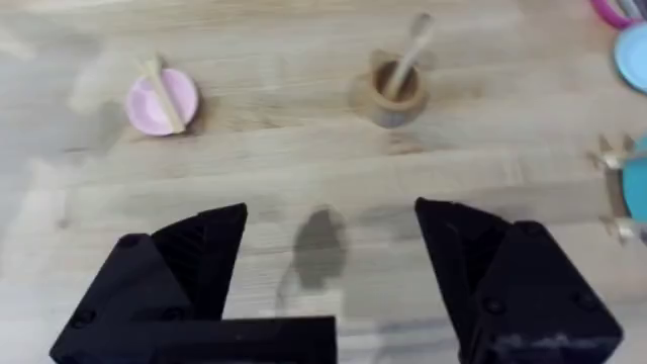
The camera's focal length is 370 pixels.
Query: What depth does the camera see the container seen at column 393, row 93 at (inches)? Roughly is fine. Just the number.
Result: 15
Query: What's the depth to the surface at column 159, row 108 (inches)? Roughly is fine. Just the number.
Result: 17
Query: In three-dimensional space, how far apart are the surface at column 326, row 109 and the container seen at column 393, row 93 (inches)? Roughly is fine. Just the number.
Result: 3
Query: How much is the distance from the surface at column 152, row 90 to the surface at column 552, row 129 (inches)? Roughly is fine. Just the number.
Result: 18
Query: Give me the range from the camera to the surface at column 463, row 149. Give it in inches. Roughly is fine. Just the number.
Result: 16
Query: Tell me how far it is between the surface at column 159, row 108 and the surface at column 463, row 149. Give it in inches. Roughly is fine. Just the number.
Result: 13
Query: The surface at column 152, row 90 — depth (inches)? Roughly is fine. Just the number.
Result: 17
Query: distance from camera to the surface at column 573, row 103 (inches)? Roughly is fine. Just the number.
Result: 16
